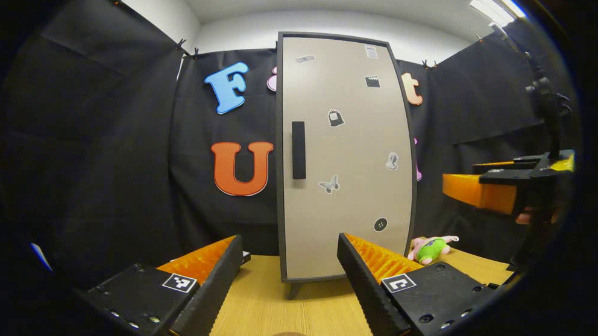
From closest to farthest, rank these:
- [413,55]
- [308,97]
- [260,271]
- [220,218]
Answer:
[308,97] < [260,271] < [220,218] < [413,55]

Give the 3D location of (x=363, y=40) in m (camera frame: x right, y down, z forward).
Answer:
(0.222, -0.478, 0.482)

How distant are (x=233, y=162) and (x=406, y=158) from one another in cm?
73.5

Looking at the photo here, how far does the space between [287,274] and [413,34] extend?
237.8cm

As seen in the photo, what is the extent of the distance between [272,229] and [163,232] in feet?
1.832

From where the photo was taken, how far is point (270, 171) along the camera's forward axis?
2.918ft

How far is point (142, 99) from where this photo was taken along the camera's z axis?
2.092ft

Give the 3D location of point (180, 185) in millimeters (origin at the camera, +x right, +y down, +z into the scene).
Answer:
(-592, 114, 837)

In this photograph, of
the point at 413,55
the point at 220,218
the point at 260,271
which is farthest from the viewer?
the point at 413,55

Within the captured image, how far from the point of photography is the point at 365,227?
461mm

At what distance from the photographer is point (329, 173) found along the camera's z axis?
1.496 feet

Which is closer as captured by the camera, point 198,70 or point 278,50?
point 278,50

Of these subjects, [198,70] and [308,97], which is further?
[198,70]

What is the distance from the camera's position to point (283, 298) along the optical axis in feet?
1.623

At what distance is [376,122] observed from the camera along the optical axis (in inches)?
18.32

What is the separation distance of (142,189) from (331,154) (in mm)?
829

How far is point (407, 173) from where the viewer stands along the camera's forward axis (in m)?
0.468

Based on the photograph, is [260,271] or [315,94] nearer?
[315,94]

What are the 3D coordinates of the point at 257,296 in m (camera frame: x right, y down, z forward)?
(-0.133, 0.487, 0.492)

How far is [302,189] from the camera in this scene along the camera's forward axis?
0.451m

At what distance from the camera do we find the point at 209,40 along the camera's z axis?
1.264 meters

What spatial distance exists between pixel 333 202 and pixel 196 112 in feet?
2.878

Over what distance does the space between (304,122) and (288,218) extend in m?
0.264
